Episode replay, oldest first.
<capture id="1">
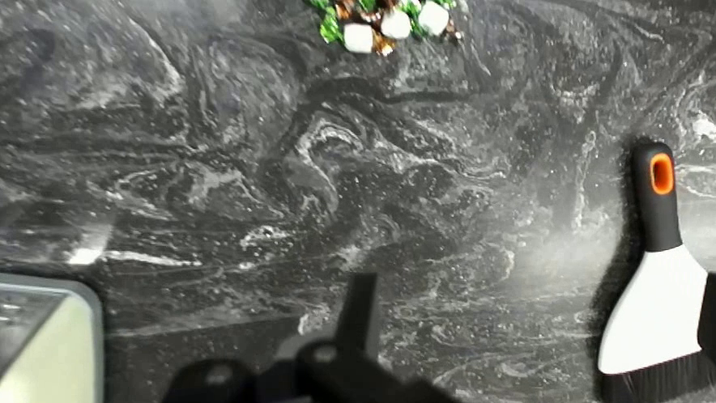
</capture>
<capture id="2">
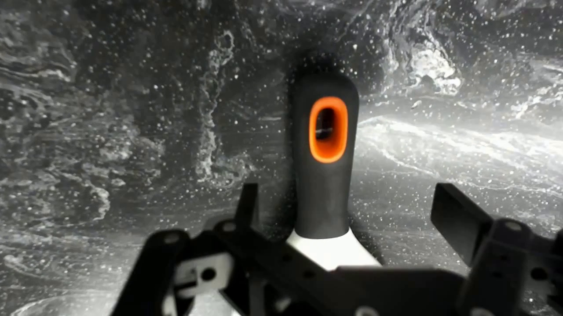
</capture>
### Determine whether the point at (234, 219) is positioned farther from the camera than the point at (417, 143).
No.

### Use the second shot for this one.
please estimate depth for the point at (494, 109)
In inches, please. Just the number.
8.3

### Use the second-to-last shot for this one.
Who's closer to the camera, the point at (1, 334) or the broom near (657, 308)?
point at (1, 334)

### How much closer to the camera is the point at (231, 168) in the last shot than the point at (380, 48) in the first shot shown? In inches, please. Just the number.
10.8

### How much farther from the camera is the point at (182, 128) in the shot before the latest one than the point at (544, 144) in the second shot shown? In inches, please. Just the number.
10.3

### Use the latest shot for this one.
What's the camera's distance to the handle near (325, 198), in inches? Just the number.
7.8

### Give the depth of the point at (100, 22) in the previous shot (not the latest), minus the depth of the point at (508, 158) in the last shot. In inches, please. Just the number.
9.1

